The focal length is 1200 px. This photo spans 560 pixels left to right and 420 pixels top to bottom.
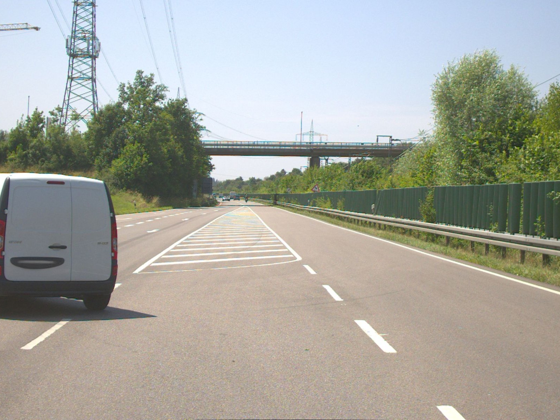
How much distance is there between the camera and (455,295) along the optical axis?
18931mm

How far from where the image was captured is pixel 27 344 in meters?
12.0

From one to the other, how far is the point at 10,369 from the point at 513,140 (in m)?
36.7

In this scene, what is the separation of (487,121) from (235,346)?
116 feet

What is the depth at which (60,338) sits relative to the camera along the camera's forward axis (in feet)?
41.4

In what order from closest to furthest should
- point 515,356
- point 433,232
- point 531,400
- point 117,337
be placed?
point 531,400 → point 515,356 → point 117,337 → point 433,232

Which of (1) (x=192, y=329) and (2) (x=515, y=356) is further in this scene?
(1) (x=192, y=329)

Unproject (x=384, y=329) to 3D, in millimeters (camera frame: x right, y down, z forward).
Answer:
(1209, 1372, 13888)

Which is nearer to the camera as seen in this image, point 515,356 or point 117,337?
point 515,356

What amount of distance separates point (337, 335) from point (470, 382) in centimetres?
336

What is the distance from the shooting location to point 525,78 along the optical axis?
161 feet

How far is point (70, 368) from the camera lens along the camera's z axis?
10487 millimetres

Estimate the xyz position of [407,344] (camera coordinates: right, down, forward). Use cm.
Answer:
(132, 139, 1241)

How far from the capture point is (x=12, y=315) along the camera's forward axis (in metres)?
15.0

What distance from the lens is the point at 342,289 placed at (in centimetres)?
1964

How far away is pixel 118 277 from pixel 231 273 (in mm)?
8507

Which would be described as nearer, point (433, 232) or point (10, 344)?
point (10, 344)

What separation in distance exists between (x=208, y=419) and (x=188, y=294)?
1027cm

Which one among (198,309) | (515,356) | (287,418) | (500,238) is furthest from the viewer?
(500,238)

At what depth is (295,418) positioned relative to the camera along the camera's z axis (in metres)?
8.27

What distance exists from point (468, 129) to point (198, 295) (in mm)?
30509

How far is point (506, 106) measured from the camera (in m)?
46.3

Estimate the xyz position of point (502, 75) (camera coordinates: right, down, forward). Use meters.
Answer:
(8.76, -5.25, 47.19)
